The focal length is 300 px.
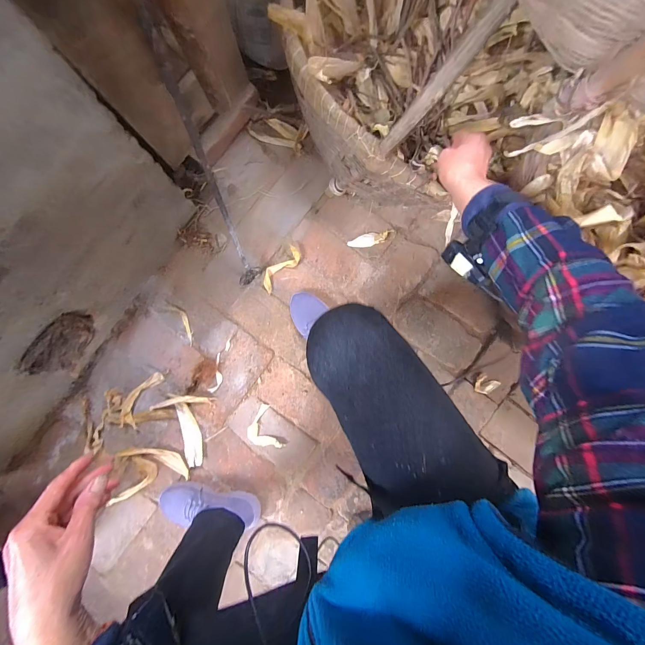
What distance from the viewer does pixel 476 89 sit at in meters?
0.645

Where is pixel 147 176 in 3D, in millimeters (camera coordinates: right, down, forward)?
(-330, -276, 559)

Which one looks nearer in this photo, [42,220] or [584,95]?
[584,95]

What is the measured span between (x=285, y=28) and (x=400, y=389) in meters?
0.641

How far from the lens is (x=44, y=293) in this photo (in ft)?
1.751

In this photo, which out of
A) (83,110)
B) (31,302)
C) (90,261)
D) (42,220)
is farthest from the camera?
(90,261)

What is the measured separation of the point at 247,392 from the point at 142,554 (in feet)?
1.567

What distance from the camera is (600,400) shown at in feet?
0.626

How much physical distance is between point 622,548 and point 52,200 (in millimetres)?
698

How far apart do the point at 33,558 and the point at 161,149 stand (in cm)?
71.0

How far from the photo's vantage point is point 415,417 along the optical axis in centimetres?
30.5

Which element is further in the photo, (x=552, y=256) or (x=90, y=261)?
(x=90, y=261)

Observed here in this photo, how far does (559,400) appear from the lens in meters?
0.213

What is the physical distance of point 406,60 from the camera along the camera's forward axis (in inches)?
24.74

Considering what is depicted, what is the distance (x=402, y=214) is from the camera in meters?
0.811

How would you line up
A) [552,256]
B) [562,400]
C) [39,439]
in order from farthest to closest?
1. [39,439]
2. [552,256]
3. [562,400]

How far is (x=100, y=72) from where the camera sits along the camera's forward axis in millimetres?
453

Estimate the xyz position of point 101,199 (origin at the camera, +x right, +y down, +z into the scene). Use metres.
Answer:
(-0.388, -0.215, 0.519)

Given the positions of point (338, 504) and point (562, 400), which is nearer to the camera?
point (562, 400)

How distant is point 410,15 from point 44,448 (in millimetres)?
1330

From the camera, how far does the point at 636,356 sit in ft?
0.645

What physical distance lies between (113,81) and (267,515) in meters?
0.929

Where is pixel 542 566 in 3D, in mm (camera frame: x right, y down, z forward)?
(108, 120, 146)
